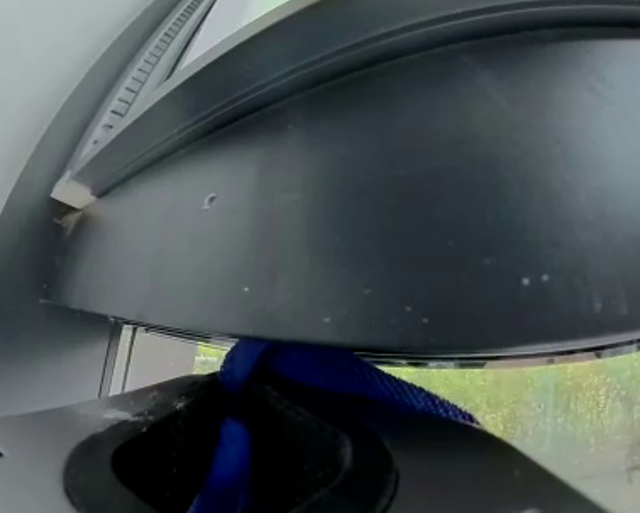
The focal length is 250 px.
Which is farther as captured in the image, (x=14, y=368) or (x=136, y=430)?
(x=14, y=368)

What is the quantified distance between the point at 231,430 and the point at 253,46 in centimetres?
14.4

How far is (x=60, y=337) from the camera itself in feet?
0.35

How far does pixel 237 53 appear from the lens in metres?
0.06

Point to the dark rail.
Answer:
(459,195)

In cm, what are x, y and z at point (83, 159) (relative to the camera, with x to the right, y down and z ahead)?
(-12.1, -5.3, 9.1)

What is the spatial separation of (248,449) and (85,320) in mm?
143

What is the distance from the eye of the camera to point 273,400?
3.34 inches

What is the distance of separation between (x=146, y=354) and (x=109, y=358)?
33 millimetres

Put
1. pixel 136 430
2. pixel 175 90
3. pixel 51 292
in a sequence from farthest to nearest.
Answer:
pixel 51 292, pixel 175 90, pixel 136 430

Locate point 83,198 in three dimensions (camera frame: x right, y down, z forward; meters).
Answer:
(-0.140, -0.036, 0.108)

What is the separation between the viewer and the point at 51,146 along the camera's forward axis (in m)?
0.10

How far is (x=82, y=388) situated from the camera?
0.383 ft

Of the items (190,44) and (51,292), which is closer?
(51,292)

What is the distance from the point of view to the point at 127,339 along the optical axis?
0.16 m

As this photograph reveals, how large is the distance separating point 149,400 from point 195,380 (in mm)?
25

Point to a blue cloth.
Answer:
(224, 491)

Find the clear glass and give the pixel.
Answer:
(612, 400)

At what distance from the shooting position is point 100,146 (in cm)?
8.6

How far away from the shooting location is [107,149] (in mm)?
86
